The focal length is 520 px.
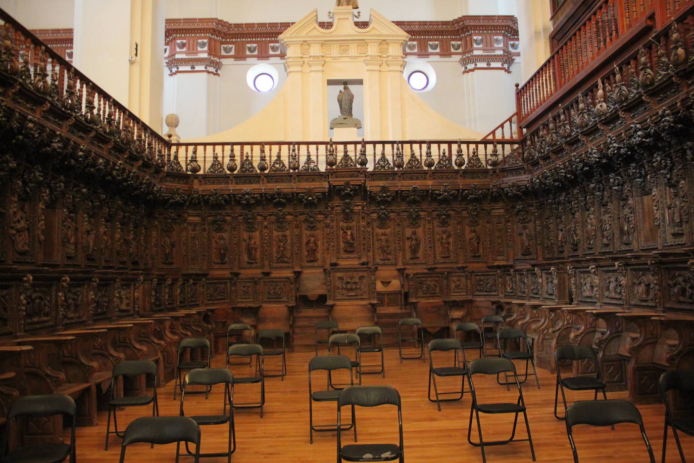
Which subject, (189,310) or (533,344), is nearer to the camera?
(533,344)

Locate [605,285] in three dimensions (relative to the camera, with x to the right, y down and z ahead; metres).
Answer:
(3.97, 0.82, 7.99)

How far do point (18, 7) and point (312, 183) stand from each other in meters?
17.0

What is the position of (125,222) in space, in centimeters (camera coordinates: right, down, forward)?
(-466, -20, 1098)

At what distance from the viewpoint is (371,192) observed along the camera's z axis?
1334 centimetres

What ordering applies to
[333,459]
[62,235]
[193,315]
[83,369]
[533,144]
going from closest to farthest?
[333,459]
[83,369]
[62,235]
[193,315]
[533,144]

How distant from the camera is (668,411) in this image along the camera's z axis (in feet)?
13.8

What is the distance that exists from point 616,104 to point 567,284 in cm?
317

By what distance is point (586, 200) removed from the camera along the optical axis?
10492 mm

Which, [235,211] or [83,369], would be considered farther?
[235,211]

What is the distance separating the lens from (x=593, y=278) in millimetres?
8289

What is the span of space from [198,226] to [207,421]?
9157 mm

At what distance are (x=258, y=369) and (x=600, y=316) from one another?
17.8ft

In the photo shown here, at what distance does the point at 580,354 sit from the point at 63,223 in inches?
310

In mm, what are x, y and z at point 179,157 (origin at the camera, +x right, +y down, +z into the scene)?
(-4743, -2075, 14734)

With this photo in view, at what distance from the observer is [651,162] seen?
8344 millimetres

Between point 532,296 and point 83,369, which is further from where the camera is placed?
point 532,296

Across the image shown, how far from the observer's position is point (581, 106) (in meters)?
10.2

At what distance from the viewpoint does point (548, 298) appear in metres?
9.52

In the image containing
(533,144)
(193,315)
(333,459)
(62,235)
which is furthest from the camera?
(533,144)

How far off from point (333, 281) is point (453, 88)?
557 inches

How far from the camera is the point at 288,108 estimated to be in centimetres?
1605

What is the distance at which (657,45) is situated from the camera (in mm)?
8281
